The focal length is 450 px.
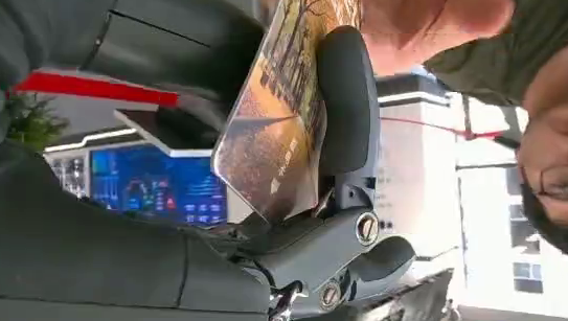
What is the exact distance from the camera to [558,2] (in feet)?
2.068

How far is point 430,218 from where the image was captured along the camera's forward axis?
205.23 inches

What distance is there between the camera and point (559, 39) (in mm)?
641

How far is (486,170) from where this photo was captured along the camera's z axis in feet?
18.348

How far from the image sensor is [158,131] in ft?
3.878

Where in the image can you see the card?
(288, 81)

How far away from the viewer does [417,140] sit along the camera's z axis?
5.192m

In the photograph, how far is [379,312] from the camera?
278.5 centimetres

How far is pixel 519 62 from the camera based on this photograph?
676mm
